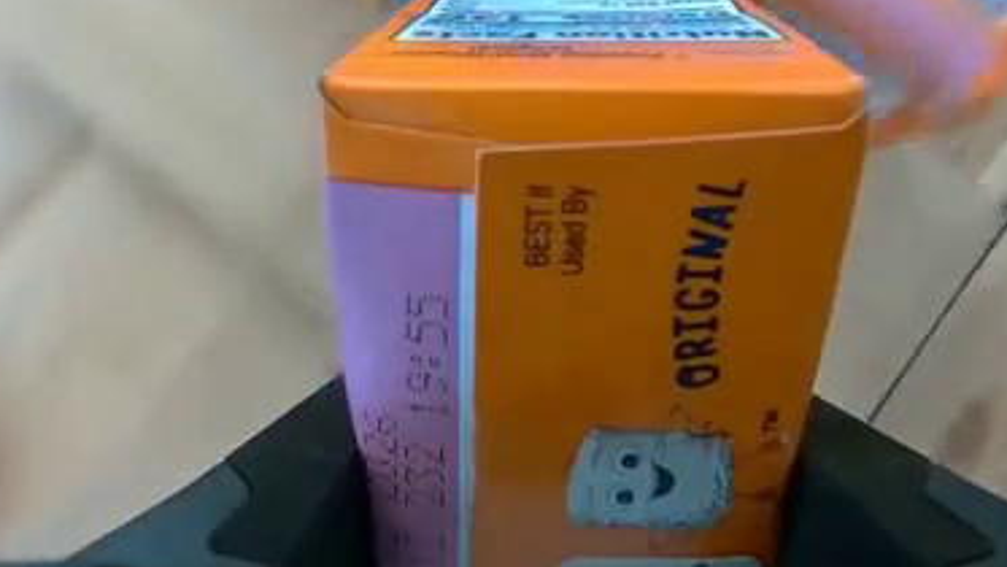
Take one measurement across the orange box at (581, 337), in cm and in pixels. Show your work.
Real size: about 3.8 cm
Edge pixels: (344, 340), (822, 334)
Size in the image = sqrt((822 - 344)^2 + (340 - 334)^2) = 478 px
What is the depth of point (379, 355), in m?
0.07
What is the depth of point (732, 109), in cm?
6.2
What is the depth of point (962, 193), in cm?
35.2
